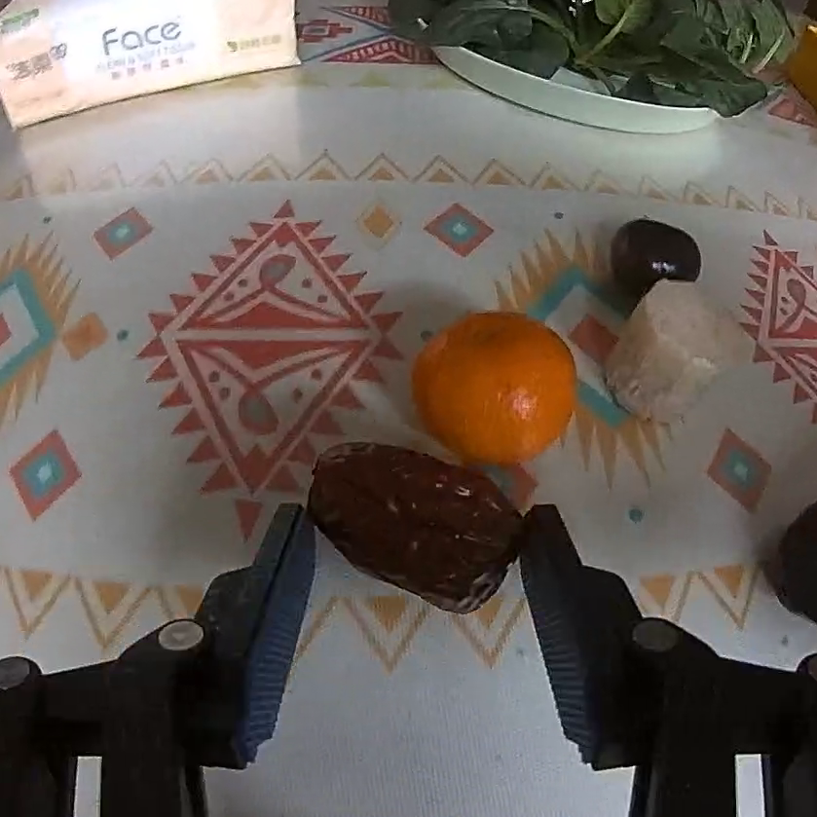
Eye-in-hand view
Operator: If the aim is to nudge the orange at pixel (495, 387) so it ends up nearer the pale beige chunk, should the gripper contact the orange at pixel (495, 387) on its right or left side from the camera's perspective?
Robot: left
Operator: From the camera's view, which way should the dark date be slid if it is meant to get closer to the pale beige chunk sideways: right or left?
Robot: right
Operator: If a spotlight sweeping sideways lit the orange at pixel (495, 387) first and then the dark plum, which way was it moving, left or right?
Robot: right
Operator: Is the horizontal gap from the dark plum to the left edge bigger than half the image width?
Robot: yes
